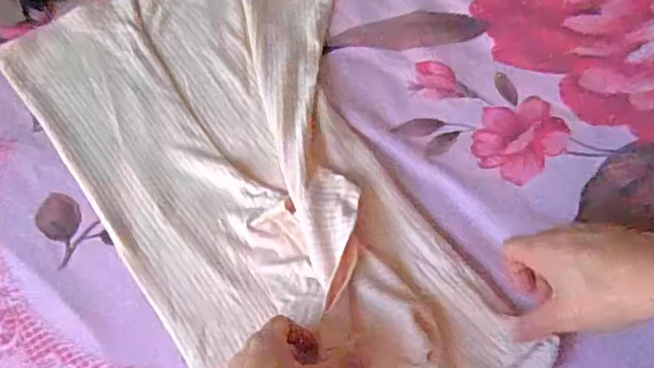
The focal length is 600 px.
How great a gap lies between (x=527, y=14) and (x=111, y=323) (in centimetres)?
52.3

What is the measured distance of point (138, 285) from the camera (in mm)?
514

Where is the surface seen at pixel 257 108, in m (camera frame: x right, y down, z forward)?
(-0.070, -0.074, 0.601)

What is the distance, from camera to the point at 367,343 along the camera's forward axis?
0.476 meters

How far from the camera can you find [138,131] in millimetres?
594

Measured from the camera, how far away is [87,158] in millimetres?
574

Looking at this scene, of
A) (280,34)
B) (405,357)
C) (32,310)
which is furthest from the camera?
(280,34)

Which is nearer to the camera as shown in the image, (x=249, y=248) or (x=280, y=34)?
(x=249, y=248)

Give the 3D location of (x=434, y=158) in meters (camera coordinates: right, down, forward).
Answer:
(0.103, -0.023, 0.582)

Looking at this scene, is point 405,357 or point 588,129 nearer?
point 405,357

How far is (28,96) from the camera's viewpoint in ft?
2.003

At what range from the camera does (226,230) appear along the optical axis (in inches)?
21.27

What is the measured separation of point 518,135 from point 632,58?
0.151 m

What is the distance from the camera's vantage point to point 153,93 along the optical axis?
0.617 m

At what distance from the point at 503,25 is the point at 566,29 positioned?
0.213 ft

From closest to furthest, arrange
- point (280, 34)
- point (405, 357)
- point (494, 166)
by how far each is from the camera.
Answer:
point (405, 357), point (494, 166), point (280, 34)

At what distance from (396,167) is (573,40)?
240mm

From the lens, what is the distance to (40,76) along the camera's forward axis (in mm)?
620

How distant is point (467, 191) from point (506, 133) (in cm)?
7.6

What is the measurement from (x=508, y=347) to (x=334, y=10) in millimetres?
394

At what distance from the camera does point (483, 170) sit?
0.574 m

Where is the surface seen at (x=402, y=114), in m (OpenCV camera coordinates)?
(0.074, -0.067, 0.602)

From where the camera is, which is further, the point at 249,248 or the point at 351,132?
the point at 351,132
